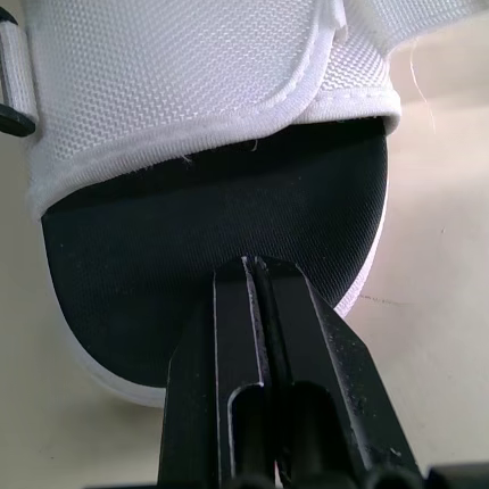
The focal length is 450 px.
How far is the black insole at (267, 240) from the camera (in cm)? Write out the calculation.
True size ≈ 8.0 cm
Edges: (61, 307), (383, 203)
Size in the image = √((383 - 61)² + (307 - 203)²) = 338 px
Distance from the camera = focal length × true size / size in the image = 450 × 8.0 / 338 = 10.7 cm
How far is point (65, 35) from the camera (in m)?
0.10
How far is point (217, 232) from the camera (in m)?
0.11
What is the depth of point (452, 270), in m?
0.10
